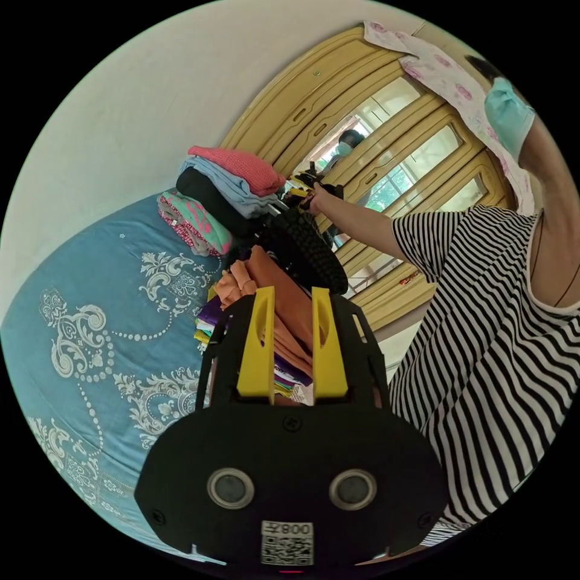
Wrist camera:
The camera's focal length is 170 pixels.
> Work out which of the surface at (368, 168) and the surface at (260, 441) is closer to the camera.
surface at (260, 441)
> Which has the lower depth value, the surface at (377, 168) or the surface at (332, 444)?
surface at (332, 444)
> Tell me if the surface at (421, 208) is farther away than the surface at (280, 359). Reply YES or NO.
YES
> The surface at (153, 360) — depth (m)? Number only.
0.372
